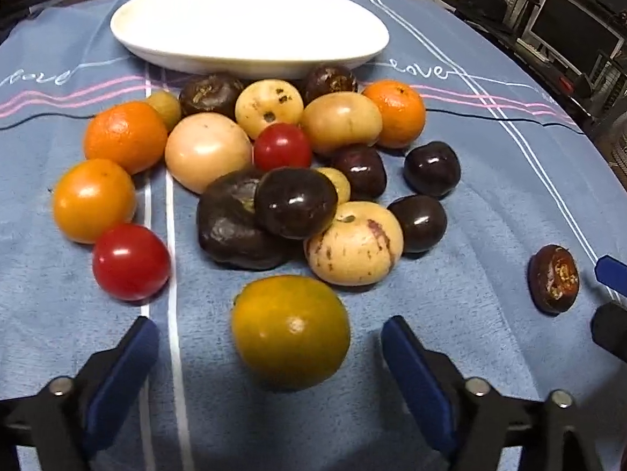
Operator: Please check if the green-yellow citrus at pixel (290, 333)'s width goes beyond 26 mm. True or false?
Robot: true
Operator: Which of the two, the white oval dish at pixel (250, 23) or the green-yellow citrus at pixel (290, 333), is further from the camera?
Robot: Looks like the white oval dish.
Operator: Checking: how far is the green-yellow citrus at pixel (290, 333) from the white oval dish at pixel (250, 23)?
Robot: They're about 310 mm apart.
